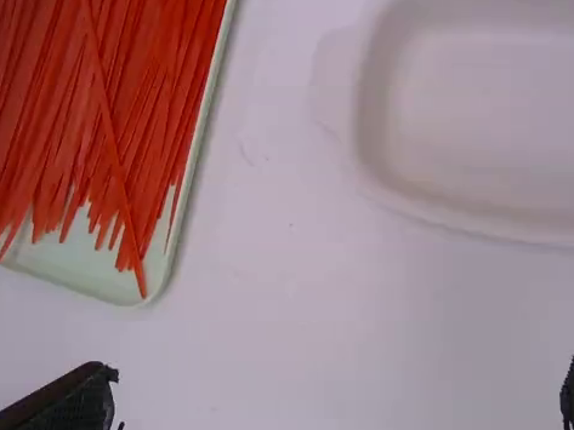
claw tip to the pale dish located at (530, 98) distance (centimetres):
24.5
